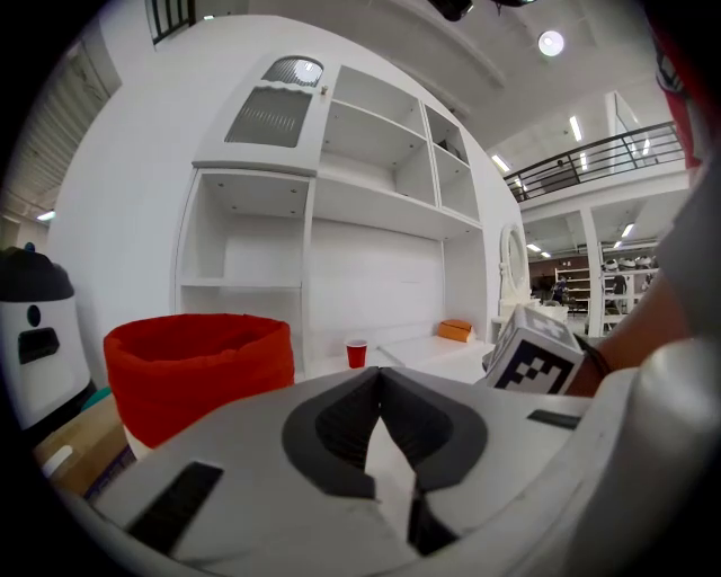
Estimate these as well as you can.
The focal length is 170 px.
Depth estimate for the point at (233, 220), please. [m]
0.433 m
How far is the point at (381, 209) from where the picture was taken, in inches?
19.7 in
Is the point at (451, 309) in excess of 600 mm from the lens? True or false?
True
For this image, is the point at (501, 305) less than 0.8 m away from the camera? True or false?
False
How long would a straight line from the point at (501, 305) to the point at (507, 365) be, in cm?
128.2 cm
